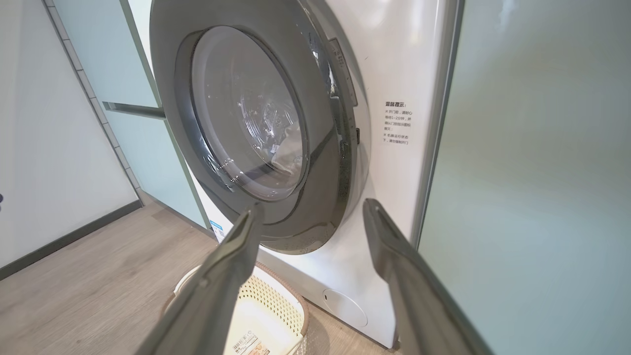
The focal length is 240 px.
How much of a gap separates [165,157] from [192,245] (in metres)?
0.350

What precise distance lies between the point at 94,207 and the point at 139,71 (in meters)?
0.771

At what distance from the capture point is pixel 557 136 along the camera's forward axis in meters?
0.191

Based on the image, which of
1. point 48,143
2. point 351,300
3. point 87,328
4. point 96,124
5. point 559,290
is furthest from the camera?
point 96,124

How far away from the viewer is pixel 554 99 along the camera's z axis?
0.182 m

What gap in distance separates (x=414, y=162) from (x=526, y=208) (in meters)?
0.113

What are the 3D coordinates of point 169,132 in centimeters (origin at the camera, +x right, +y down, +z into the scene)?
(-36.9, -10.8, 61.7)

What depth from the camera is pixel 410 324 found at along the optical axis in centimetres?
6.2

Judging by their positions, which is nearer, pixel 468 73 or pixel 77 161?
pixel 468 73

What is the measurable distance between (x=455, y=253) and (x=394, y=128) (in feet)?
0.571

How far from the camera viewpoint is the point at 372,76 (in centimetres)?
25.3

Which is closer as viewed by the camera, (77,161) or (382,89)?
(382,89)

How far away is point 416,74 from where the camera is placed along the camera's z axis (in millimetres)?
229

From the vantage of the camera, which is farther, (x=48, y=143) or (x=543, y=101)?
(x=48, y=143)

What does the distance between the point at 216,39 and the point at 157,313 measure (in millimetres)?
723

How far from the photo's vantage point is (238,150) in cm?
52.0

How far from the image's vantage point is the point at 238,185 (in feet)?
1.676

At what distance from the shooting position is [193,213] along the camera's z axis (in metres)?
0.792

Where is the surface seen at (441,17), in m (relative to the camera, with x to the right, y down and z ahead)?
(0.108, -0.132, 0.199)

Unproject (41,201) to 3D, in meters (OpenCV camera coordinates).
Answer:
(-1.022, 0.103, 0.859)

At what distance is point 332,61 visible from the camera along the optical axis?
0.235 m

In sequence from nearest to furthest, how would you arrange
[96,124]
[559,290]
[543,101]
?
[543,101] < [559,290] < [96,124]

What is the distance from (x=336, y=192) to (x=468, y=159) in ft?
0.482
